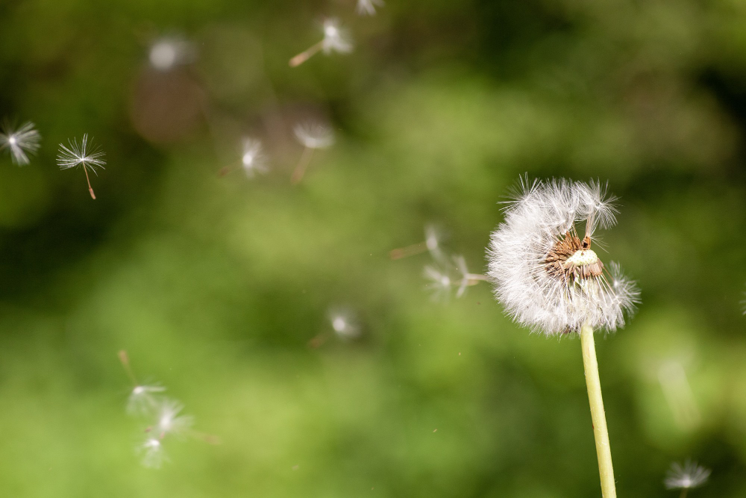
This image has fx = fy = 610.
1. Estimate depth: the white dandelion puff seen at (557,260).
Roughly 159 mm
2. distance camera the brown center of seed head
Roughly 152 mm
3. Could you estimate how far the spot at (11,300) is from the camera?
Roughly 225 mm
